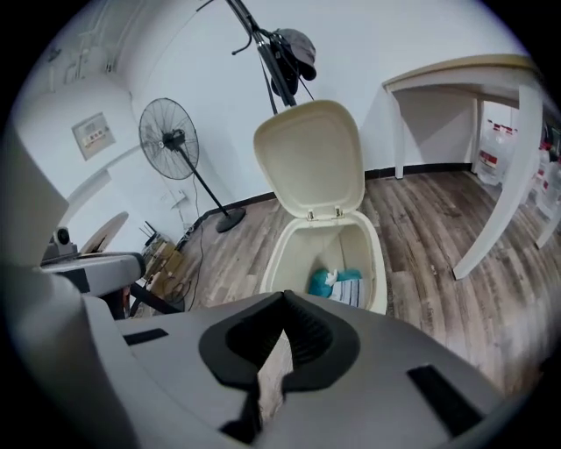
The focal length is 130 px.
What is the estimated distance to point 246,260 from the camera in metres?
0.966

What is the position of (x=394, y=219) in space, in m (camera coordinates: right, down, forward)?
(0.705, -0.035, 0.686)

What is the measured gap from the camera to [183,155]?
1.045 meters

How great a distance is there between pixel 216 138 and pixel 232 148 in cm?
21.2

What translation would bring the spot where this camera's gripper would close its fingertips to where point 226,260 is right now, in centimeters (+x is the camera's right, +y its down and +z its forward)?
(-45.2, 24.5, 94.5)

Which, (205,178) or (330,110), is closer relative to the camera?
(330,110)

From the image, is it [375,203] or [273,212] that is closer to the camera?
[375,203]

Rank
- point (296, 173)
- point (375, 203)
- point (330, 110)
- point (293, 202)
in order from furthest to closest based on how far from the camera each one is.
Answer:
point (375, 203) > point (293, 202) > point (296, 173) > point (330, 110)

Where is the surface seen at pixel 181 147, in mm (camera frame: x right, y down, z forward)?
(-974, -752, 1007)

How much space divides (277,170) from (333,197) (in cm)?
13.8

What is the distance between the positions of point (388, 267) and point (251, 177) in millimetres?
1440

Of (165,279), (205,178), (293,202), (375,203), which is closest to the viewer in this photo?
(293,202)

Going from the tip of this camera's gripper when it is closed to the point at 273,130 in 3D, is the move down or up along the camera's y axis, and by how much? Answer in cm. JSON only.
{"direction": "up", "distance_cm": 21.4}

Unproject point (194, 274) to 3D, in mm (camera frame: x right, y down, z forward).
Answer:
(-824, 461, 1090)

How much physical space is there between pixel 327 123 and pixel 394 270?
678mm

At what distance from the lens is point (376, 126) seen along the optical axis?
2.518 feet

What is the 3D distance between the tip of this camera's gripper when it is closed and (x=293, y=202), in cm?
24.3

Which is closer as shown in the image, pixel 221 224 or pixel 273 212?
pixel 273 212

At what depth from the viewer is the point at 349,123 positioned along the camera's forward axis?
0.160 metres

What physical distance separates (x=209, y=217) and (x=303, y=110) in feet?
7.370

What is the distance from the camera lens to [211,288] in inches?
34.50

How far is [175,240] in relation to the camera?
1.653 m

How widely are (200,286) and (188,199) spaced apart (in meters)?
1.496

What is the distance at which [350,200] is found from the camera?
0.275 meters

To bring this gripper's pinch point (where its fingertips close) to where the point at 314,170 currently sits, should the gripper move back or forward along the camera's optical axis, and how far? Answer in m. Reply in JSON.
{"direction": "forward", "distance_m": 0.144}

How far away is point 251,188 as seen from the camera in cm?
153.5

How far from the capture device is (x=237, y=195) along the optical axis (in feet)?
5.468
